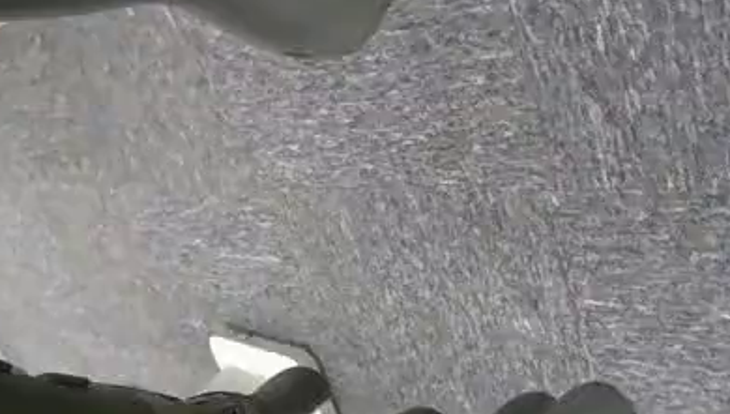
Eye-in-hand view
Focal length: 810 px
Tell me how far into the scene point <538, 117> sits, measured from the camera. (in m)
0.75 m.

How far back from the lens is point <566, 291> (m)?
Estimated at 0.81 m.

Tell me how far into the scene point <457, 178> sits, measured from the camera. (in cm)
The camera is 86 cm from point <457, 178>.

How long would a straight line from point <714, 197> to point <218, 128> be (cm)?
That's roughly 69 cm.

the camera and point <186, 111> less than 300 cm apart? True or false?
true

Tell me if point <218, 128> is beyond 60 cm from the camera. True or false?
true

